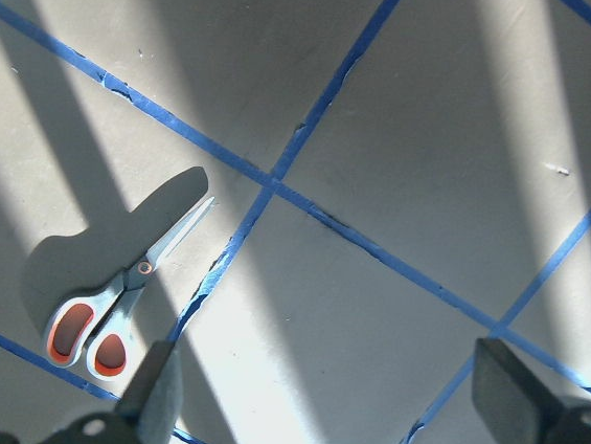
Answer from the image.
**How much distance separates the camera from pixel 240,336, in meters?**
0.416 m

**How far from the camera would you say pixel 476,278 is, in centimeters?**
41.5 cm

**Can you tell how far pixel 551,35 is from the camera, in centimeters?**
36.8 cm

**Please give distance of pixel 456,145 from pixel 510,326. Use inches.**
6.7 in

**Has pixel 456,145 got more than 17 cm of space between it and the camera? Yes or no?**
Yes

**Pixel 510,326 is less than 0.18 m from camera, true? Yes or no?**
No

